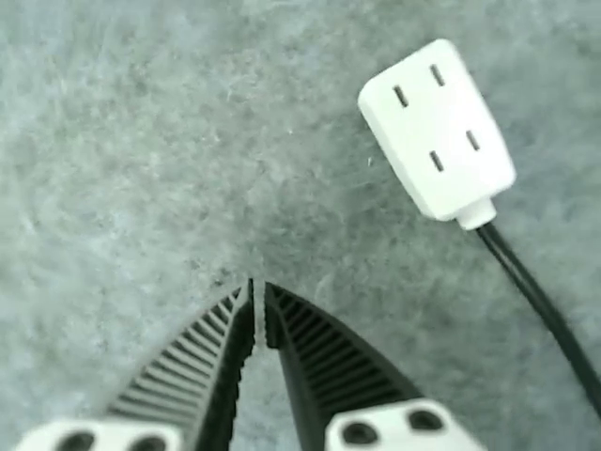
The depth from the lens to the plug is 11.7 centimeters.
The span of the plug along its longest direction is 5.1 centimeters.
